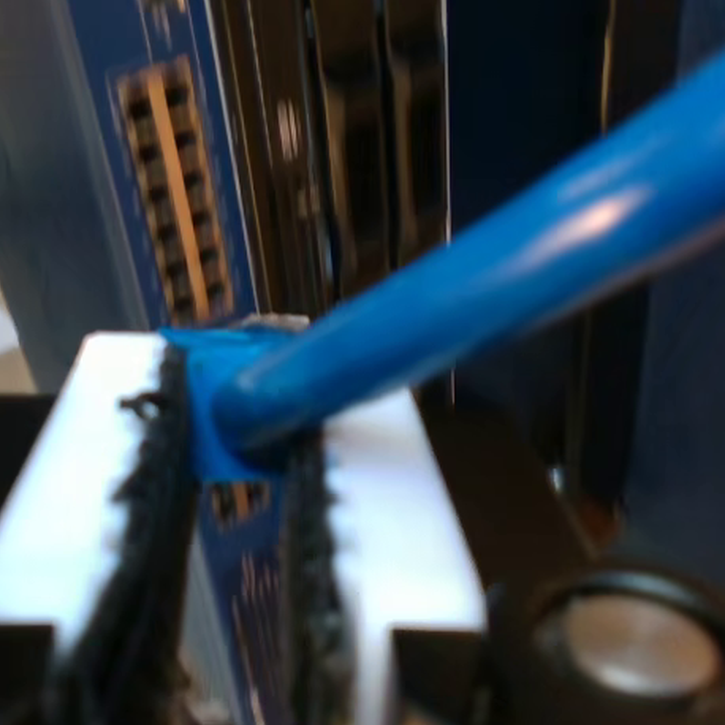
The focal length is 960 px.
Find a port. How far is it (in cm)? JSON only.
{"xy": [155, 97], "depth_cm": 30.2}
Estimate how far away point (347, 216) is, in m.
0.358
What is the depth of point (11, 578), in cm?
6.9
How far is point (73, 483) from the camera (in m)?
0.080
